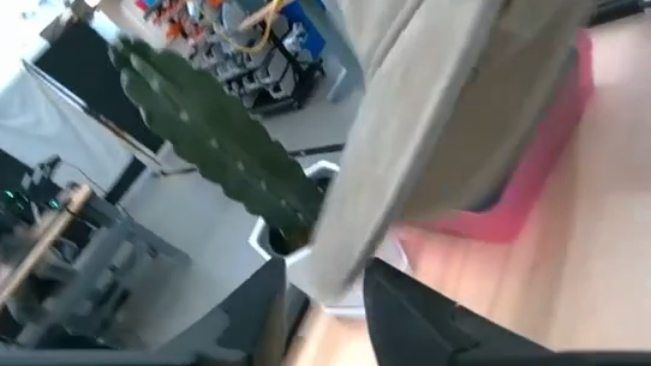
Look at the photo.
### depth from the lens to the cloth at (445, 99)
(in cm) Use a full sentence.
The distance between the lens and the cloth at (445, 99) is 8.1cm.

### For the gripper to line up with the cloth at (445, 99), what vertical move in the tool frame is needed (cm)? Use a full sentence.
In the gripper's frame, the cloth at (445, 99) sits relative to its pointing line, up or down, at 5.0cm up.

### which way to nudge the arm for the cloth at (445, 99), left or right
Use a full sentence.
The cloth at (445, 99) lies to the gripper's right.

